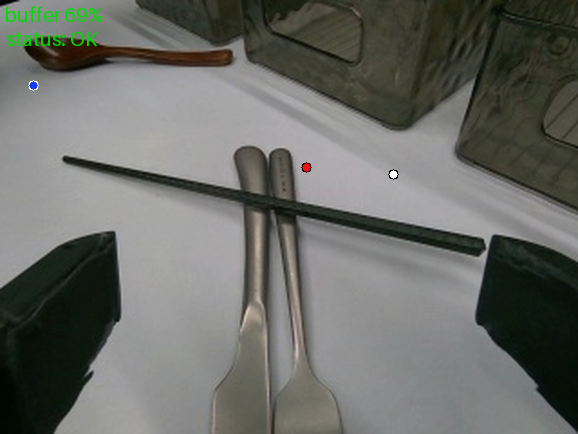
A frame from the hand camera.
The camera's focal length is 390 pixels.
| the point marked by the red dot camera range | 222 mm. |
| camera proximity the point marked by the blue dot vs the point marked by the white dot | The point marked by the white dot. |
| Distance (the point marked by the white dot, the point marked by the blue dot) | 297 mm. |
